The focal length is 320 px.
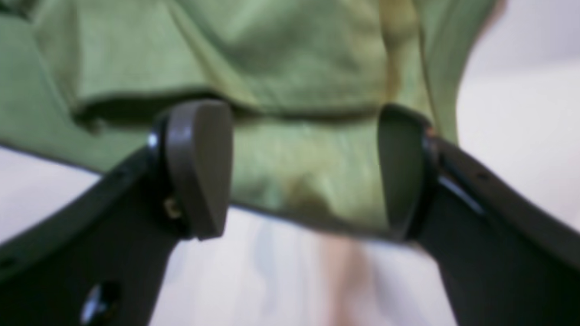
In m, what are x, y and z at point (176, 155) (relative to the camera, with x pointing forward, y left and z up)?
(0.080, 0.028, 0.002)

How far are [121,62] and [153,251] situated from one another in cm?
11.7

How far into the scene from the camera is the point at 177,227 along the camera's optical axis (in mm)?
92

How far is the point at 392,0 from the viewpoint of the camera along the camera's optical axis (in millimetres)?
175

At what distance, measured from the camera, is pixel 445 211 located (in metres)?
0.077

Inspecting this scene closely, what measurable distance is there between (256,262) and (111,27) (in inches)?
5.61

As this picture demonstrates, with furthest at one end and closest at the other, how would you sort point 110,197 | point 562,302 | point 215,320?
point 215,320 → point 110,197 → point 562,302

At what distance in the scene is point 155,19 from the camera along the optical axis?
0.164m

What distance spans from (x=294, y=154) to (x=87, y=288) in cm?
12.0

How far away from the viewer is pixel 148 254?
0.080 m

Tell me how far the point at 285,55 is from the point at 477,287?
0.418ft

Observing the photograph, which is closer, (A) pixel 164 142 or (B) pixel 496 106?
(A) pixel 164 142

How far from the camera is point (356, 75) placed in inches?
6.20

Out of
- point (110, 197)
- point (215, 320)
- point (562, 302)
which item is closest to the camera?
point (562, 302)

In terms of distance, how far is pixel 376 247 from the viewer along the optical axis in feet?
0.582

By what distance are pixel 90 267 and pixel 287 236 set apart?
4.79 inches

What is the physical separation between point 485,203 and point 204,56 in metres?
0.142

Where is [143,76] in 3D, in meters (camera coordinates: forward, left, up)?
(0.158, 0.070, 0.042)

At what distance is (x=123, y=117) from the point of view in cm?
15.6

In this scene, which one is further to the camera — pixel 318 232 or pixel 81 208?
pixel 318 232

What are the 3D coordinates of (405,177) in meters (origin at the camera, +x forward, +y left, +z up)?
(0.090, -0.032, -0.004)

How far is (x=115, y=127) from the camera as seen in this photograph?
0.157 m

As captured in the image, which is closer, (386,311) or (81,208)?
(81,208)
